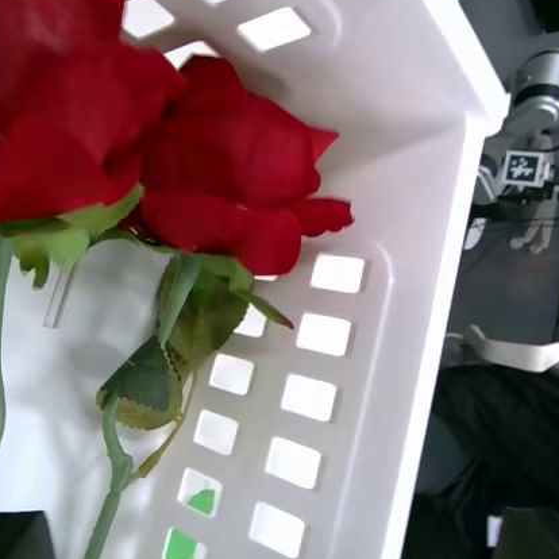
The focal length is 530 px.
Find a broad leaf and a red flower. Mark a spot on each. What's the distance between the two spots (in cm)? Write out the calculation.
Broad leaf: pixel (262, 305), depth ≈ 22.1 cm
Red flower: pixel (220, 164), depth ≈ 16.4 cm
Gap in the image plane ≈ 5.0 cm
Depth gap = 22.1 - 16.4 = 5.7 cm
Straight-line distance = sqrt(gap in the image plane^2 + depth gap^2) = sqrt(5.0^2 + 5.7^2) = 7.6 cm
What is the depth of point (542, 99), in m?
1.387
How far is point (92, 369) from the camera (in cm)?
20.5
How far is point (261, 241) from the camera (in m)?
0.173
